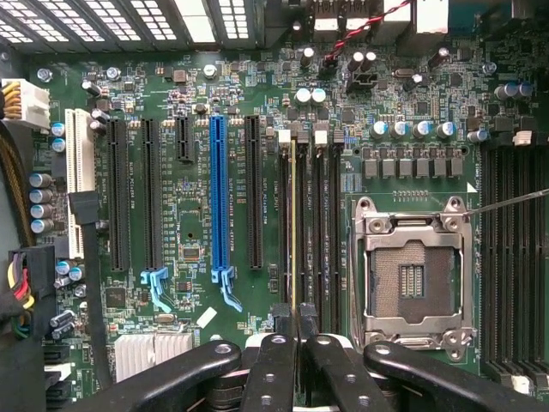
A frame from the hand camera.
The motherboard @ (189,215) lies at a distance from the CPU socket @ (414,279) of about 0.144 meters.
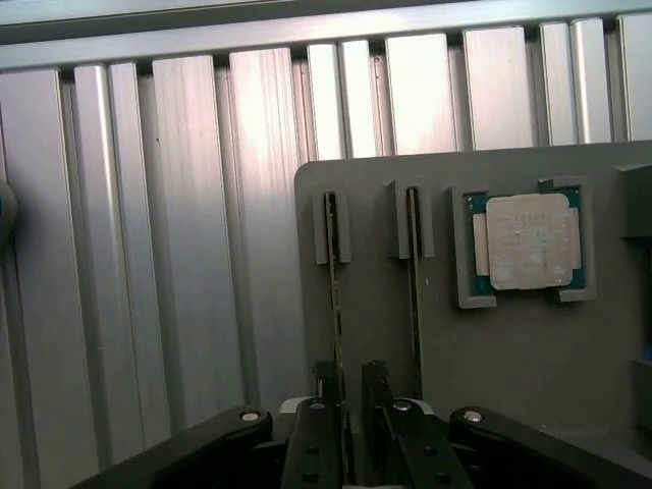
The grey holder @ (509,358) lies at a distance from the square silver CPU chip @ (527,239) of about 0.060 meters.
